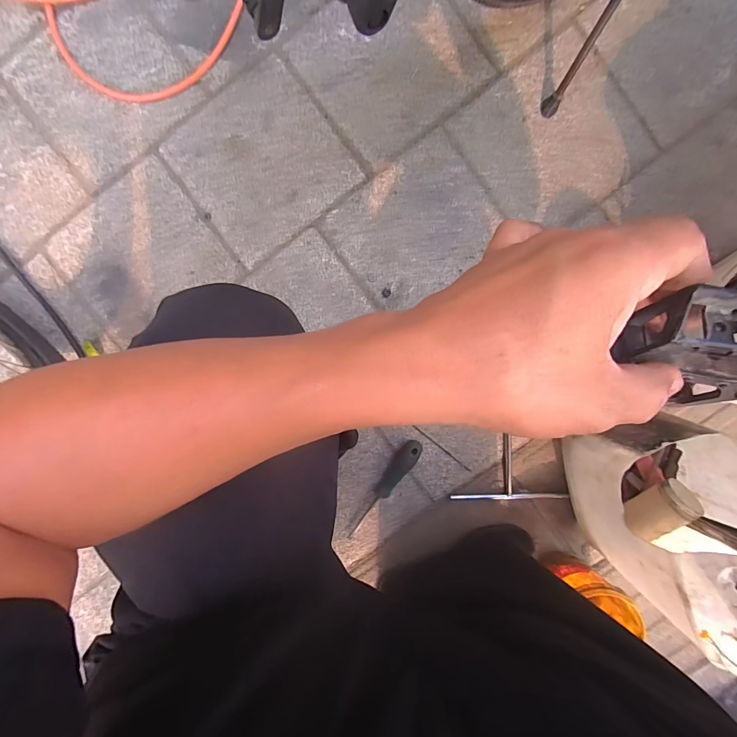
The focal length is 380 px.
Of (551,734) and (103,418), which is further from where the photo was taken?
(551,734)

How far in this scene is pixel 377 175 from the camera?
60.7 cm

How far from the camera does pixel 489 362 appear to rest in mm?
148

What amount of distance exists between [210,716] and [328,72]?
0.749m

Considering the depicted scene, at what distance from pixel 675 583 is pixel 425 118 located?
0.688 meters

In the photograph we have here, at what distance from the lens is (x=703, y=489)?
1.874 feet

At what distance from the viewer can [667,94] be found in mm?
583

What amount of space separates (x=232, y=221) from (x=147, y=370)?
528 millimetres

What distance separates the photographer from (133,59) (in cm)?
60.2

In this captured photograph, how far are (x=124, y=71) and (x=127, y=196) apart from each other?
0.189 metres

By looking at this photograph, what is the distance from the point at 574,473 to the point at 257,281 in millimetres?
585

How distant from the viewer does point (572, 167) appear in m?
0.595

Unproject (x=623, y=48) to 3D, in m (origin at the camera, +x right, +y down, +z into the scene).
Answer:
(0.381, -0.479, 0.572)

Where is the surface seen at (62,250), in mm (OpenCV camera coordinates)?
(-504, -195, 628)

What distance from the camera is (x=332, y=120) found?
0.601m

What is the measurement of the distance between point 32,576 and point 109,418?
2.92 inches

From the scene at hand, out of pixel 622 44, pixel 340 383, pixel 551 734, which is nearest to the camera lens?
pixel 340 383

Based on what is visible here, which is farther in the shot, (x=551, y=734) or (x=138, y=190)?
(x=138, y=190)

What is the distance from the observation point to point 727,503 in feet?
1.766

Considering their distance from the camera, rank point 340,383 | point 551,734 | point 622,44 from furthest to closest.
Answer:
point 622,44 → point 551,734 → point 340,383

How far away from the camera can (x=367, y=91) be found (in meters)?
0.593

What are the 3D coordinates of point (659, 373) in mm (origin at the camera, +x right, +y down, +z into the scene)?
(136, 2, 179)

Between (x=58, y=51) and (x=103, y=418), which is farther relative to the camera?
(x=58, y=51)
